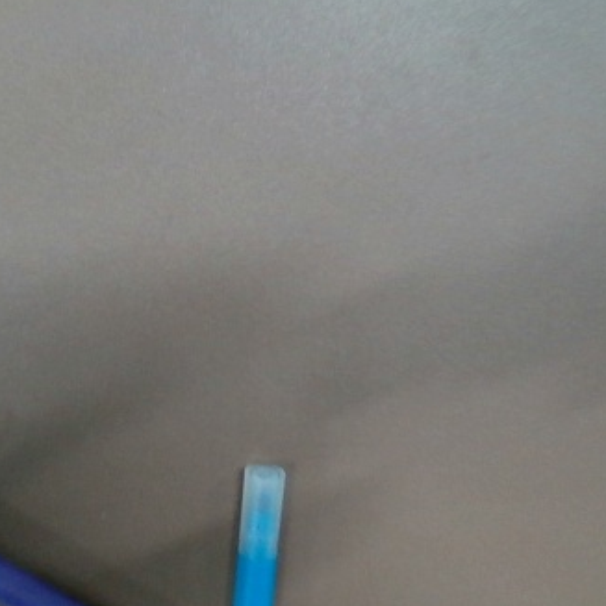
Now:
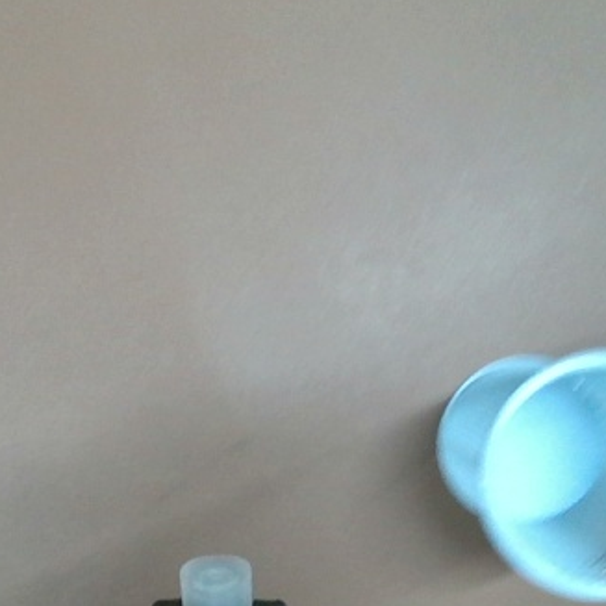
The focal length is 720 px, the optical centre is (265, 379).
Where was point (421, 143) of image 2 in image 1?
out of view
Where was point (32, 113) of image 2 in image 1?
out of view
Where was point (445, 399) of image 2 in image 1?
out of view
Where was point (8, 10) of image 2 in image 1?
out of view
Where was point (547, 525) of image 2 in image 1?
out of view
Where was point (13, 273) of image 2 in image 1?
out of view
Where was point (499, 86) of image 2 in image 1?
out of view
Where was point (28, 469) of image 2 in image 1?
out of view
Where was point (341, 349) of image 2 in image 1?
out of view
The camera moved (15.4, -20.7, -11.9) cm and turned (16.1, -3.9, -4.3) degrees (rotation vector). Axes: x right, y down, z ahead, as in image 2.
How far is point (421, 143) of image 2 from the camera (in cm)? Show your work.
Same point in image 1: out of view, so can't triangulate
Depth by eye ~ 35.5 cm
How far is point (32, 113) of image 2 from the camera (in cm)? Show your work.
Same point in image 1: out of view, so can't triangulate
Depth by eye ~ 36.6 cm
